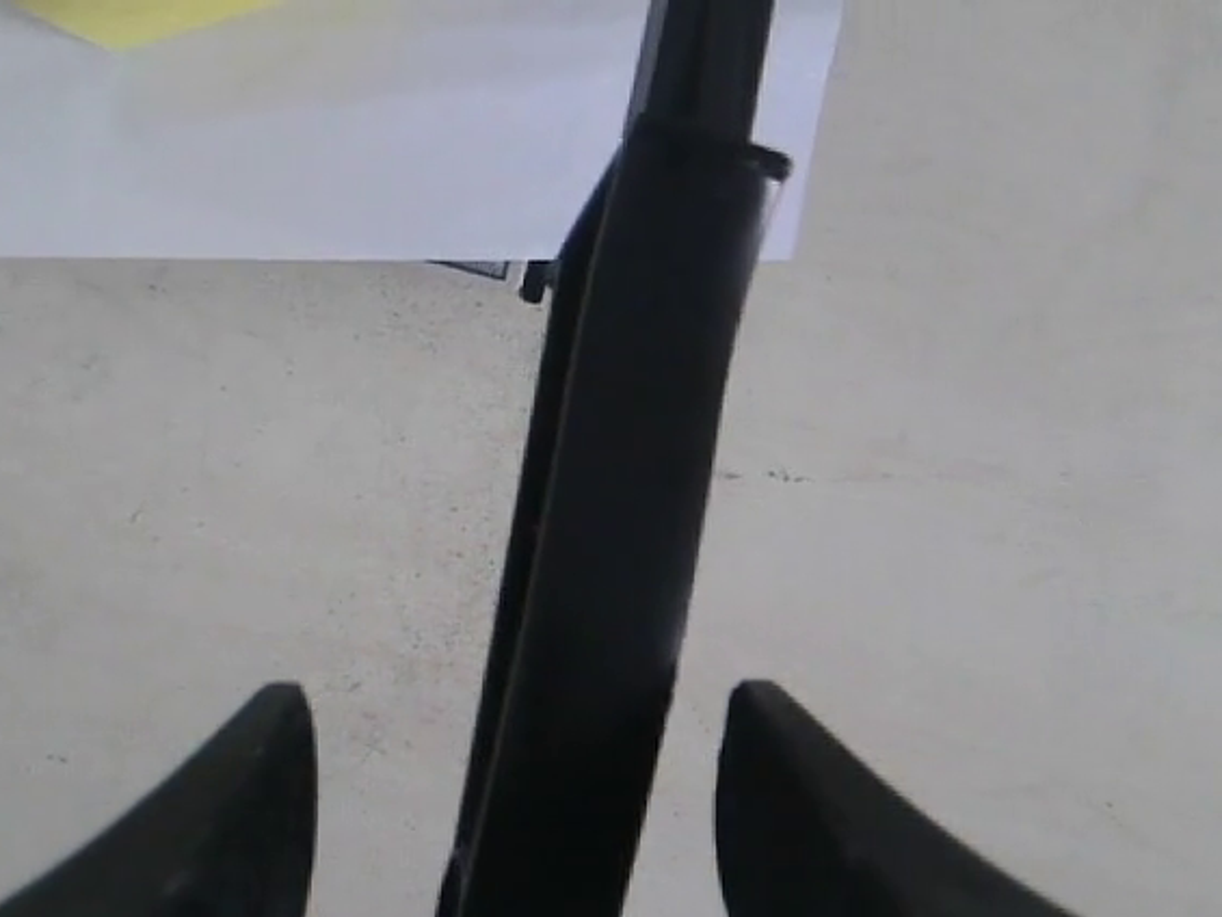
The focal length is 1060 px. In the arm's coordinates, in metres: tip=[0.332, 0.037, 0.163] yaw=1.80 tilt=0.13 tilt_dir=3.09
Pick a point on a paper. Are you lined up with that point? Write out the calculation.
Paper: pixel (306, 128)
Spot straight below the gripper: (522, 757)
Gap right in the picture ≈ -0.043 m
Gap up in the picture ≈ 0.076 m
Picture right, in the arm's axes = (cos(yaw), sin(yaw)) = (cos(1.80), sin(1.80)) = (-0.227, 0.974)
Picture up, in the arm's axes = (-sin(yaw), cos(yaw)) = (-0.974, -0.227)
Move = gap right × picture right + gap up × picture up = -0.043 × (-0.227, 0.974) + 0.076 × (-0.974, -0.227) = (-0.064, -0.059) m
Target = tip + move = (0.332, 0.037) + (-0.064, -0.059) = (0.268, -0.022) m
Distance to move = √((-0.064)² + (-0.059)²) = 0.087 m
Lined up (within 0.02 m)? 0.087 ≥ 0.02, so no
